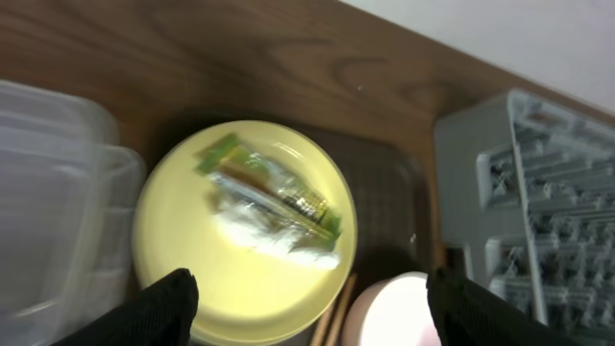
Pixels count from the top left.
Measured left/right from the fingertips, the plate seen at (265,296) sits 0.038 metres left.
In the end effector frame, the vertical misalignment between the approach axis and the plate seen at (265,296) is 0.141 metres down.
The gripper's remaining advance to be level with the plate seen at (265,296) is 0.124 metres.
